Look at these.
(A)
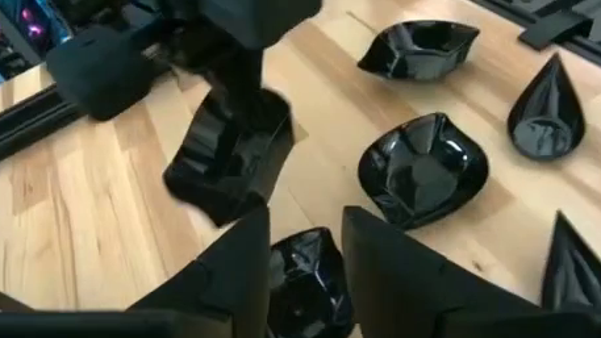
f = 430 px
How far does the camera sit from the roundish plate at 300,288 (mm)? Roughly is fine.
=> 285
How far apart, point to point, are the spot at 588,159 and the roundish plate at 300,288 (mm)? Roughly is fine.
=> 229
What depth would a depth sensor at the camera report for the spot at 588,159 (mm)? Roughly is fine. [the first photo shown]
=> 322
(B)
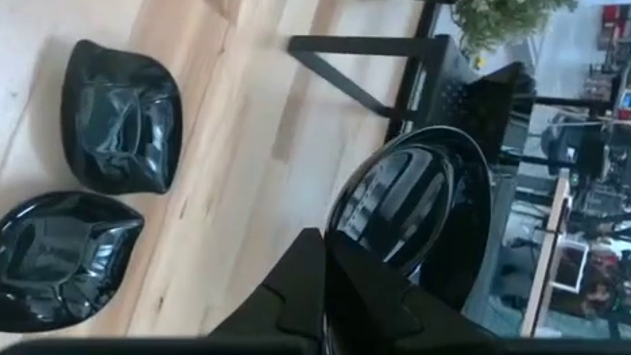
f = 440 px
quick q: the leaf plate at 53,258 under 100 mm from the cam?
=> No.
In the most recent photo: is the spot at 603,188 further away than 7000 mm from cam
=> No.
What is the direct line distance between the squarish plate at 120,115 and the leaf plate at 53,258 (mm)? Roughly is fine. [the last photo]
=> 93
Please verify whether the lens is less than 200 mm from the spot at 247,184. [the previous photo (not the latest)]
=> No.
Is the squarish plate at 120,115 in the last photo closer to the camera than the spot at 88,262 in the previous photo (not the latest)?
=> Yes.
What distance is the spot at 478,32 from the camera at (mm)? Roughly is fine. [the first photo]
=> 396
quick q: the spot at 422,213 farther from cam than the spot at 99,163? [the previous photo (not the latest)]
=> No.
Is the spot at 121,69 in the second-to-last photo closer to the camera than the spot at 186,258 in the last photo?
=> Yes.
